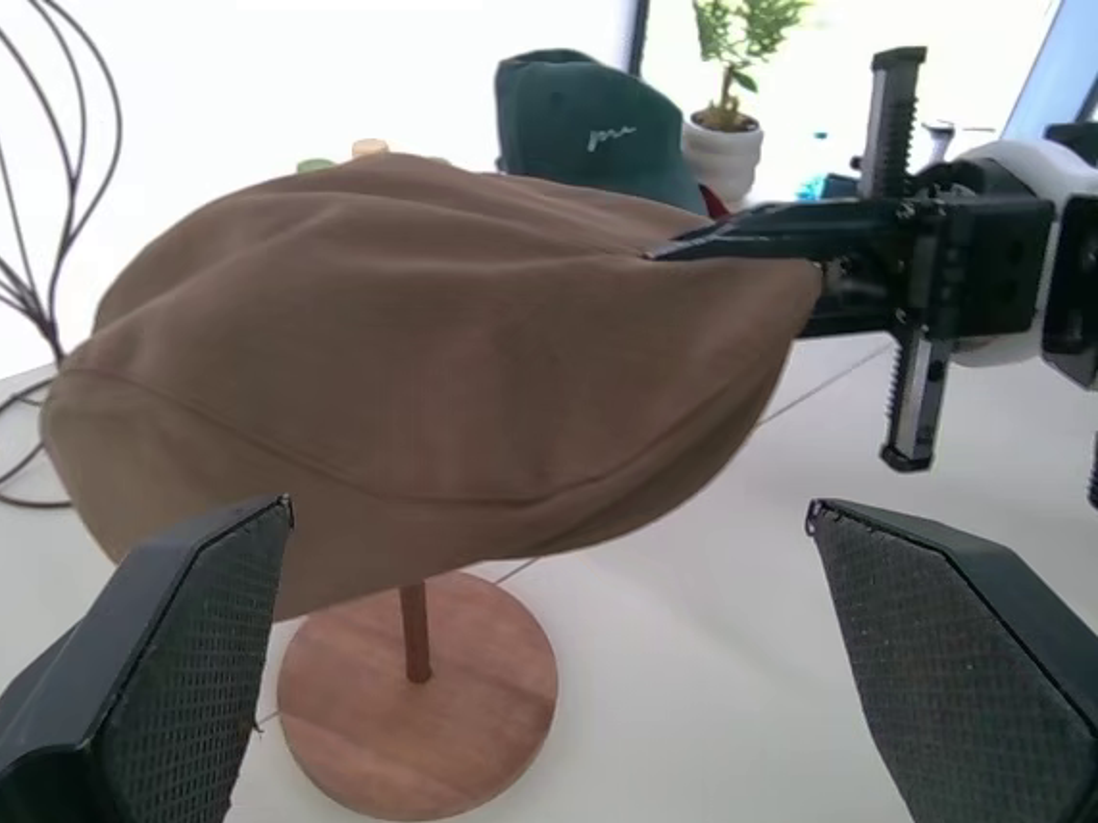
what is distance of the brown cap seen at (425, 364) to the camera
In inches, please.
Roughly 7.4 in.
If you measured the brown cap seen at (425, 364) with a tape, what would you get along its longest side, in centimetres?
Roughly 21.3 cm at its longest.
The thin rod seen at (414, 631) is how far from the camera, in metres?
About 0.362 m.
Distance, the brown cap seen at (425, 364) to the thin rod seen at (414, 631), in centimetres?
roughly 20.3 cm
